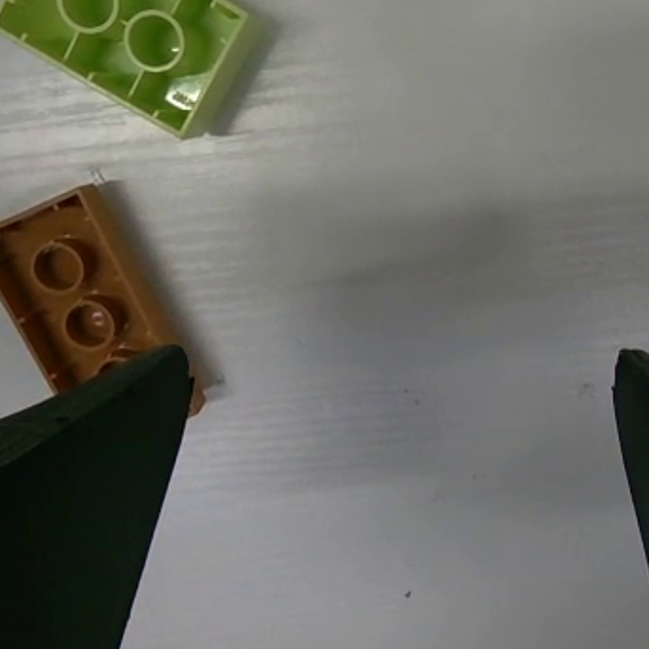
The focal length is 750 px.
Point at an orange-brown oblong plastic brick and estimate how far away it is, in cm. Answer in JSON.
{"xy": [59, 262], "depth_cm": 18.5}
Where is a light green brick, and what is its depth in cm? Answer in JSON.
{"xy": [93, 2], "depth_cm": 16.3}
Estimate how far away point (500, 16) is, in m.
0.184
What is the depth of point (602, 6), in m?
0.184
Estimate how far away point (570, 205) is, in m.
0.195
